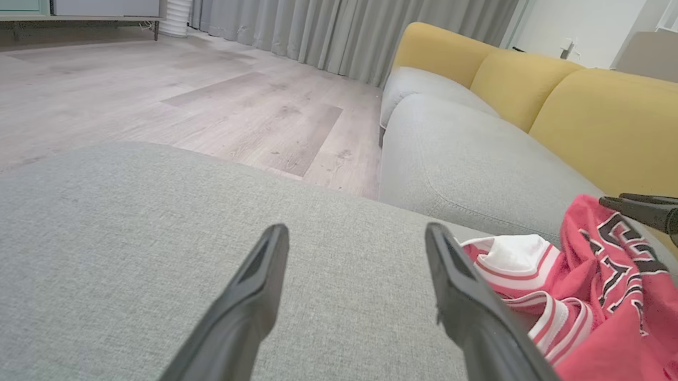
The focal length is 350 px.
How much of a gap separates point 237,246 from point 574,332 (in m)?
0.26

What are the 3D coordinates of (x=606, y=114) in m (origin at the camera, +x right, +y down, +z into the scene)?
(0.856, -0.247, 1.076)

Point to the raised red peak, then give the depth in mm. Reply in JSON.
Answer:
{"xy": [583, 221], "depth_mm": 357}

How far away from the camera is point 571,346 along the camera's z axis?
227 mm

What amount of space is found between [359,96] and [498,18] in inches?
62.79

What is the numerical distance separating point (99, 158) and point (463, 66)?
2.67 m

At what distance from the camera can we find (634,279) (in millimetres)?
280

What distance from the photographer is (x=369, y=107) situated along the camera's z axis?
2613 mm

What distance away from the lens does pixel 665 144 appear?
31.87 inches

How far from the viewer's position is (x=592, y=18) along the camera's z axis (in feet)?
6.08

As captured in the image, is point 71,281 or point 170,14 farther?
point 170,14

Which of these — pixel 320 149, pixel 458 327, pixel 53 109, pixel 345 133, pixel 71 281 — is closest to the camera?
pixel 458 327

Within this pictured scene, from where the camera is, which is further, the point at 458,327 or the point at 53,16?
the point at 53,16

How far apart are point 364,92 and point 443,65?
730mm

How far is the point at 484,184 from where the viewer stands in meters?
0.64

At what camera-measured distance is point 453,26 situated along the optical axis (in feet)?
10.84

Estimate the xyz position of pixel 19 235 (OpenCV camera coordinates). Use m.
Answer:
(-0.214, 0.030, 0.233)

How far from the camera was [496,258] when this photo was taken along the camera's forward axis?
27.4cm
